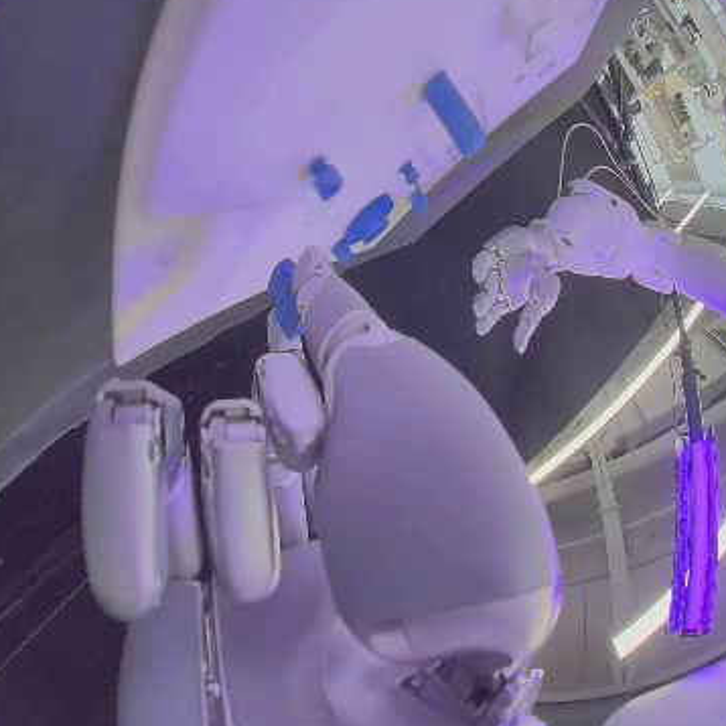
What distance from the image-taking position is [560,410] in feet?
3.844

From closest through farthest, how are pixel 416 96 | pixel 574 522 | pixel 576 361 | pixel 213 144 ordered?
1. pixel 213 144
2. pixel 416 96
3. pixel 576 361
4. pixel 574 522

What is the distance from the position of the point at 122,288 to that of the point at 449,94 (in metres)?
0.176

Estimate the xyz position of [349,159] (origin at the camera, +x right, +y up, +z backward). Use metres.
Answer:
(-0.007, 0.095, -0.142)

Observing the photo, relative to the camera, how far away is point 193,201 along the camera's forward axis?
8.0cm

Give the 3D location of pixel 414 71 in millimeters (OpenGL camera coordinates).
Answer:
(24, 105, -96)

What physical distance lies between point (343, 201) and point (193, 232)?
0.133 metres

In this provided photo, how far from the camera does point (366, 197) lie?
0.781ft

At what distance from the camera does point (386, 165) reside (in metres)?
0.204

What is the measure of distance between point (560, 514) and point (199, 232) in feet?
11.037

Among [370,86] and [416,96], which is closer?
[370,86]

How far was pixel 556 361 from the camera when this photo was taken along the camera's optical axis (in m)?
1.115

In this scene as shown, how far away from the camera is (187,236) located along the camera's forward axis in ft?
0.357

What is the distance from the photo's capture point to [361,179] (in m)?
0.198

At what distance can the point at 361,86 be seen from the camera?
0.287 feet

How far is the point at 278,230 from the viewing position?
176 mm

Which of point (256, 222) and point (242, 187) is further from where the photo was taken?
point (256, 222)

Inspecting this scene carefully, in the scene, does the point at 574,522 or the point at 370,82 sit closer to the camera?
the point at 370,82

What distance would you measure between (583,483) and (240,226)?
11.172ft

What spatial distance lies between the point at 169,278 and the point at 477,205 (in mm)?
886

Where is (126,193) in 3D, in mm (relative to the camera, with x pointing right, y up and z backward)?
(-81, 48, -66)

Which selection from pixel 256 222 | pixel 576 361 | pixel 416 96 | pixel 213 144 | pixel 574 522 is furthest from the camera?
pixel 574 522

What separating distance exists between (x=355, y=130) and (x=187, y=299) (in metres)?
0.130
